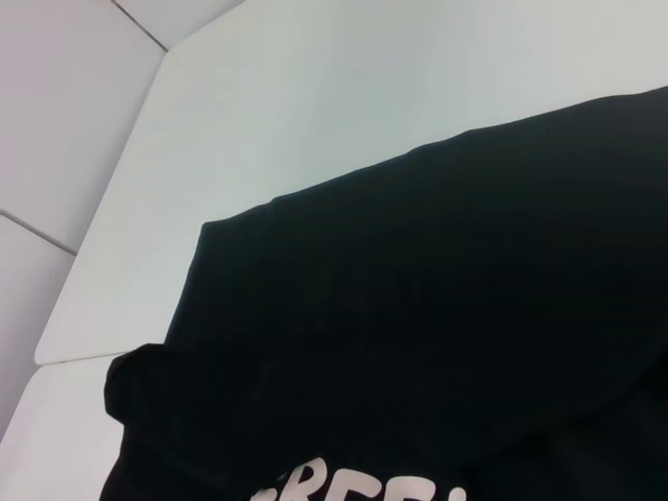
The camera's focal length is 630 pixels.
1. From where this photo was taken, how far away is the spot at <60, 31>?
1003 millimetres
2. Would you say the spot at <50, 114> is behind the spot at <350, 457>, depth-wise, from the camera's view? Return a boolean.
True
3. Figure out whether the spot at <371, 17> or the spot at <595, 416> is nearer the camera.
The spot at <595, 416>
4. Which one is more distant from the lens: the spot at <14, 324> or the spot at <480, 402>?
The spot at <14, 324>
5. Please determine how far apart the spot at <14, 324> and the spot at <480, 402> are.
738 millimetres
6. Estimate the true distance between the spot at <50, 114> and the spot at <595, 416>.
911 millimetres
